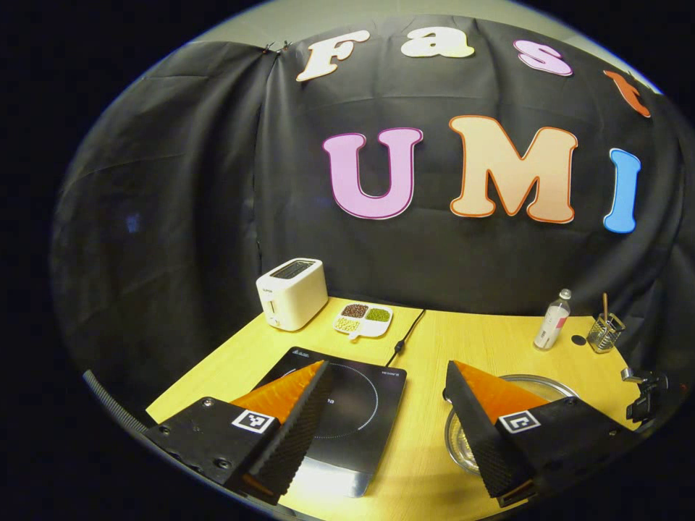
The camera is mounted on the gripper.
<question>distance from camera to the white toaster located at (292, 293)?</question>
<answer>59.0 cm</answer>
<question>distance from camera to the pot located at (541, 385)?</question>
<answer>25.9 cm</answer>
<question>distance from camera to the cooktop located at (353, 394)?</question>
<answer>34.5 cm</answer>
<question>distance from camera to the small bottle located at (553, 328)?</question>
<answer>35.7 cm</answer>
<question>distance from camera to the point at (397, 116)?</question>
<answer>51.2 cm</answer>
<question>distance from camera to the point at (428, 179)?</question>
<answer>53.7 cm</answer>
